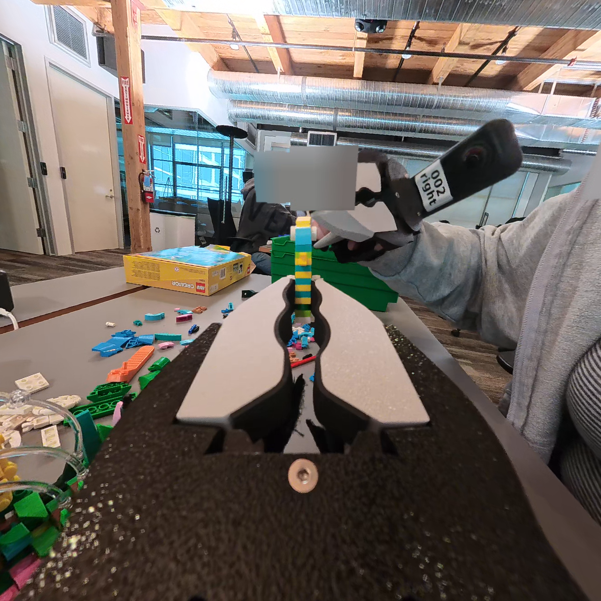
Would you say the grey table at (59, 345) lies more than 0.72 metres from where the camera is? (Y/N) -> N
The orange brick separator at (131, 363) from the yellow lego box at (187, 270), distance? -> 0.29 metres
How far away does the yellow lego box at (187, 270) sit from the point where this was shot? -> 0.52 metres
Which object has the greater depth, the spot at pixel (589, 53) or the spot at pixel (416, 119)? -> the spot at pixel (416, 119)
The grey table at (59, 345) from the spot at pixel (63, 445), distance? -> 0.17 metres
I'd like the distance from the camera to the orange brick separator at (131, 363). -> 0.27 metres
How much more depth does the spot at pixel (305, 101) have than the spot at pixel (63, 445)? -> 4.06 metres
distance camera the spot at pixel (114, 195) -> 4.34 metres
